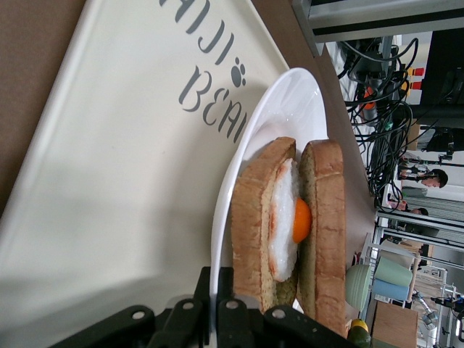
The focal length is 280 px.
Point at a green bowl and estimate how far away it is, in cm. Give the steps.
Pixel: (358, 273)
Endpoints: (353, 306), (359, 265)
Span in the image = √((359 − 353)² + (306 − 265)²) = 41 px
True span ≈ 10.3 cm
Depth = focal length × true span / span in the image = 280 × 10.3 / 41 = 70.3 cm
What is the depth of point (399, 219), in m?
1.21
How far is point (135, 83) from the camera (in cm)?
13.3
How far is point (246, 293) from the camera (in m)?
0.17
